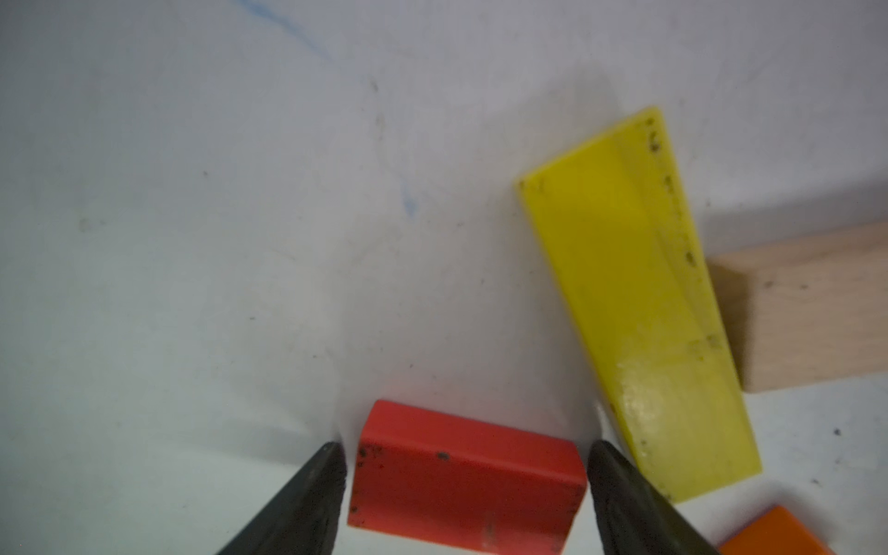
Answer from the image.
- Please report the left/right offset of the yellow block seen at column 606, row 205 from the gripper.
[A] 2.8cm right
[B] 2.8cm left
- A
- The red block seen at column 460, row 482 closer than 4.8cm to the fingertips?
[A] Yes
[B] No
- A
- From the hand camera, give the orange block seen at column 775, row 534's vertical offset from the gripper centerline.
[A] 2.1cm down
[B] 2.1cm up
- A
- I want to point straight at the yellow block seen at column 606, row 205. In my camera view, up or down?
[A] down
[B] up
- B
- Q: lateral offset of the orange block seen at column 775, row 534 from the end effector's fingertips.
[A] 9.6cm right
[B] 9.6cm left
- A
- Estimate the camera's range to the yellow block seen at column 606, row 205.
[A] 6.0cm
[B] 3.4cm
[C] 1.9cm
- A
